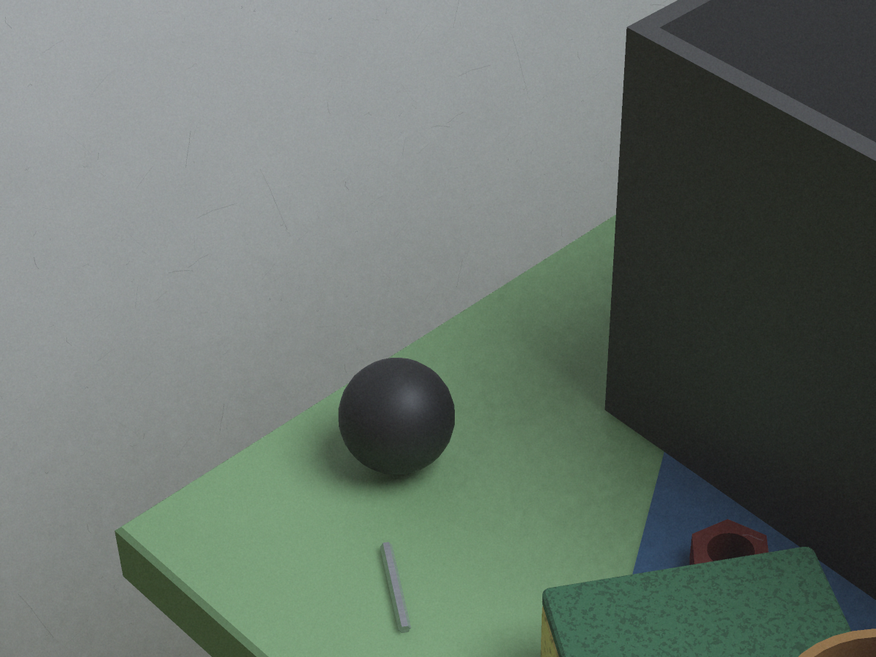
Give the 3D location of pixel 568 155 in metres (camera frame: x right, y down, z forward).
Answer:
(0.089, -0.119, 1.301)

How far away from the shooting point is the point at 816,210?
1.921ft

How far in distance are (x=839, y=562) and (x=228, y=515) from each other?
21.8 cm

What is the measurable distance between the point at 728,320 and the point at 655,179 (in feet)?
0.175

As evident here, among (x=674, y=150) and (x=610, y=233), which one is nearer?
(x=674, y=150)

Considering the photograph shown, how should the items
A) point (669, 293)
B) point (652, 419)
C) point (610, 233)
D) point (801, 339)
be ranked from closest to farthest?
point (801, 339) < point (669, 293) < point (652, 419) < point (610, 233)

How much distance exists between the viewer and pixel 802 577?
0.614m

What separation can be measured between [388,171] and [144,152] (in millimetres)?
200

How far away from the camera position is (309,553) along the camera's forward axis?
0.674m

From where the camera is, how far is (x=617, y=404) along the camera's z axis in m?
0.717

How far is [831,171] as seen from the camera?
573 mm

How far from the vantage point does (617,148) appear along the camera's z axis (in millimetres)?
1340

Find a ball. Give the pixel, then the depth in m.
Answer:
[396,416], 0.674 m

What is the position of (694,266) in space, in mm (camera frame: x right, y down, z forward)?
(87, -21, 644)

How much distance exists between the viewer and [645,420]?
70.7 cm

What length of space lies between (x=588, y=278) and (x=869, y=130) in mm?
129

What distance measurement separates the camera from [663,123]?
0.622m

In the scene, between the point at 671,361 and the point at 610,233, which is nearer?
the point at 671,361
